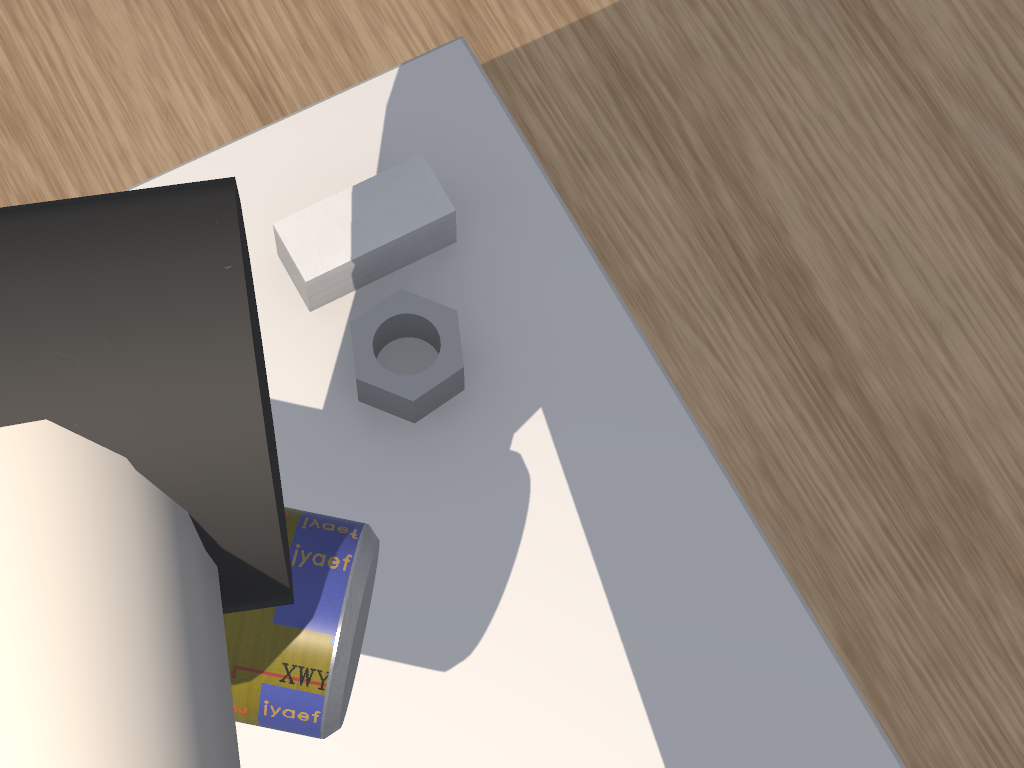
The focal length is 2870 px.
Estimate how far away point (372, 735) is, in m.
0.98
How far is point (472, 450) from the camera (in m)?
1.03
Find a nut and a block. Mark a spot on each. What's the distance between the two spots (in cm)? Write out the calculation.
Nut: pixel (404, 323), depth ~ 103.3 cm
Block: pixel (365, 232), depth ~ 103.3 cm
Offset across the image ~ 3.6 cm
Depth offset = 103.3 - 103.3 = 0.0 cm
Distance = sqrt(offset across the image**2 + depth offset**2) = sqrt(3.6**2 + 0.0**2) = 3.6 cm
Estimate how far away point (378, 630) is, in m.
1.00
